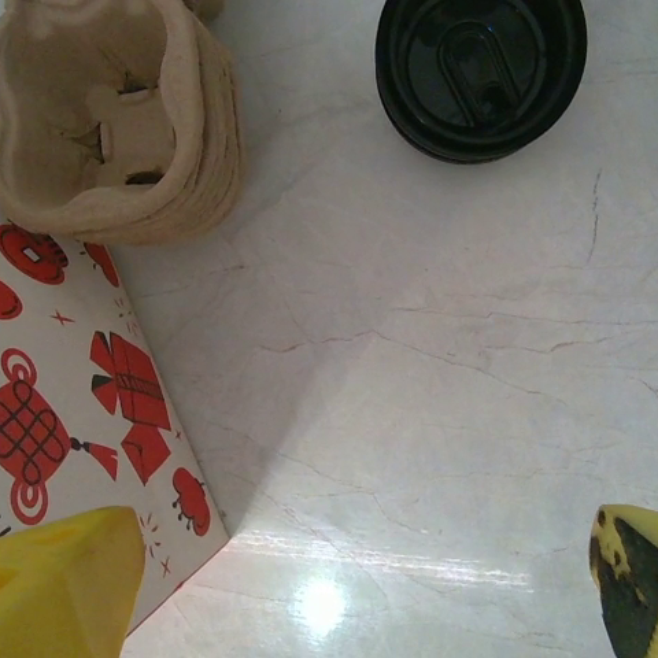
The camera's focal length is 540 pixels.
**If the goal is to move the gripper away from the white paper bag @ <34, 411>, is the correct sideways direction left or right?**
right

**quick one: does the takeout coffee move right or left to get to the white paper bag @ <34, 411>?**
left

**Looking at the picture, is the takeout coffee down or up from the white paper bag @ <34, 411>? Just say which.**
up

